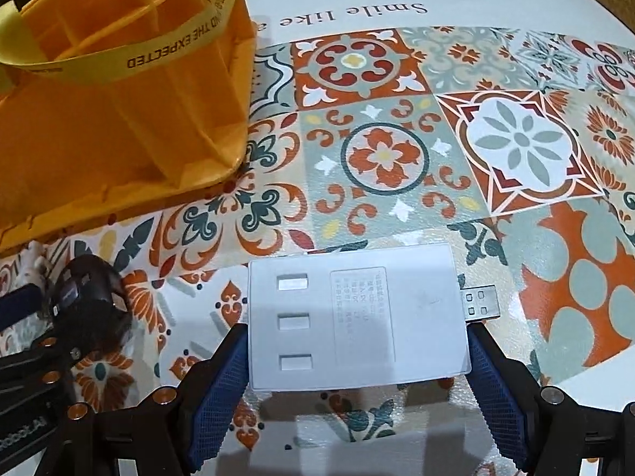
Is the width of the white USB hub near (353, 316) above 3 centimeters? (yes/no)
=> Yes
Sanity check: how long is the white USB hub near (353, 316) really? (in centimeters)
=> 7.5
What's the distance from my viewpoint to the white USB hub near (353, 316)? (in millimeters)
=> 109
